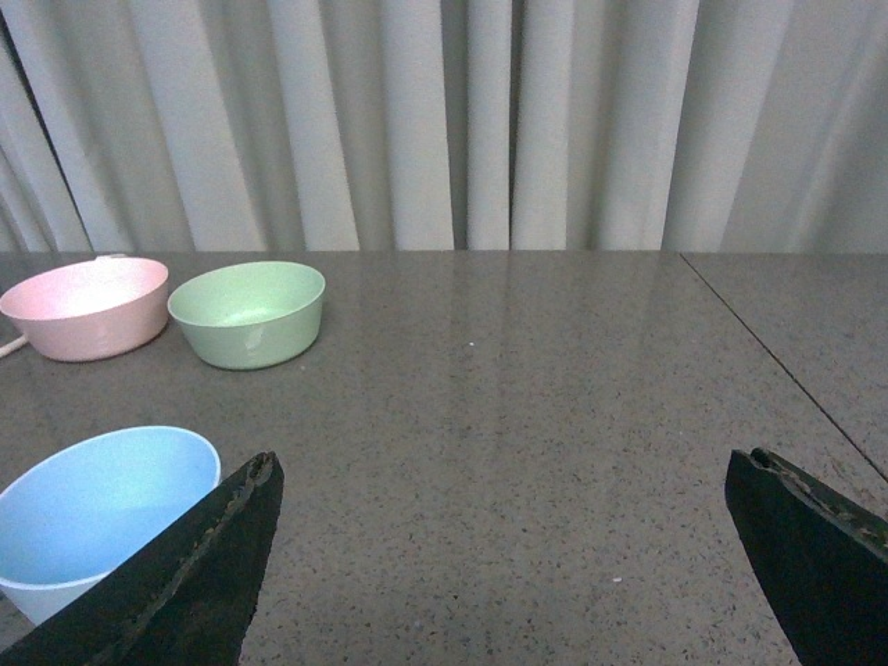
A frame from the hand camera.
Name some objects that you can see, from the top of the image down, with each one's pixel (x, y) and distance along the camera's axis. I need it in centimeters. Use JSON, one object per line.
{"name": "pink bowl", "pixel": [100, 308], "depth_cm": 48.7}
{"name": "light green bowl", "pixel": [264, 314], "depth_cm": 48.5}
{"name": "light blue bowl", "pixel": [85, 509], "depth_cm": 23.1}

